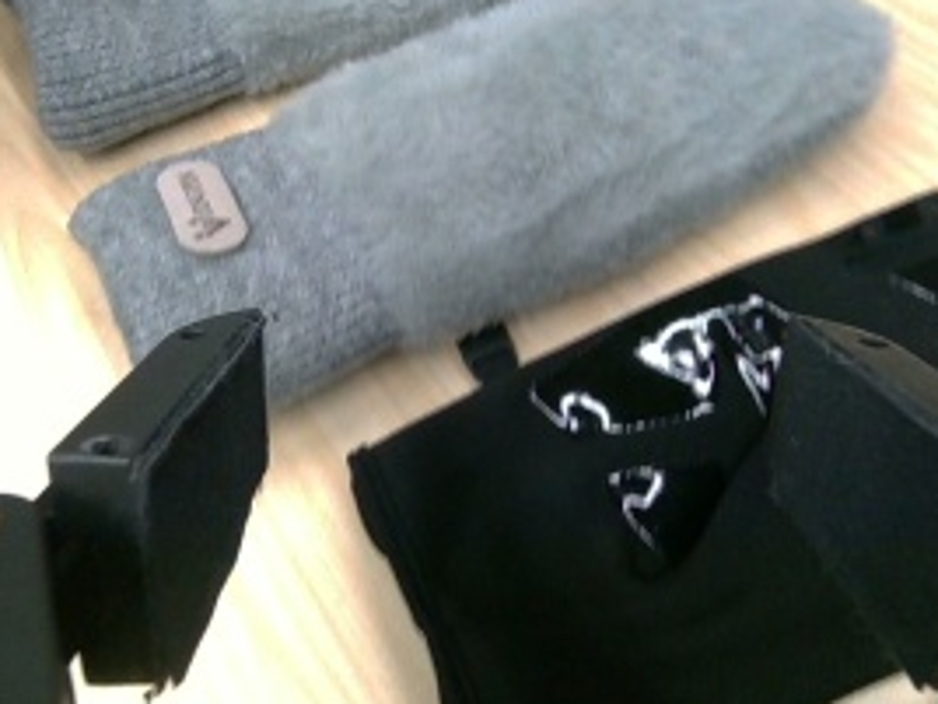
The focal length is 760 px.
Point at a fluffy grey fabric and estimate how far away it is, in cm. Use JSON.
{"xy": [491, 162], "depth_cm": 18.7}
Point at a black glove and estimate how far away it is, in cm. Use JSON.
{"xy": [621, 593], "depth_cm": 16.1}
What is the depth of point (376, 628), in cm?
17.3
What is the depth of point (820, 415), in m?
0.084
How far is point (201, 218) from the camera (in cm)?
18.3
